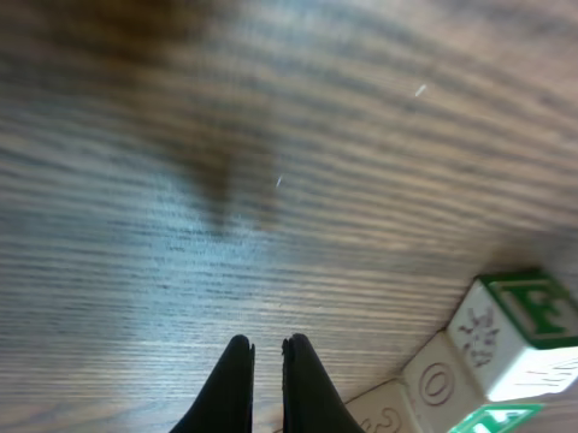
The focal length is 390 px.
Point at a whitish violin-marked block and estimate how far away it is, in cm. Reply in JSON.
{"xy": [530, 338], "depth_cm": 11.7}
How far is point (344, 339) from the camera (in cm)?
14.6
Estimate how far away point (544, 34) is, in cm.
8.3
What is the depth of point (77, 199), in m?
0.090
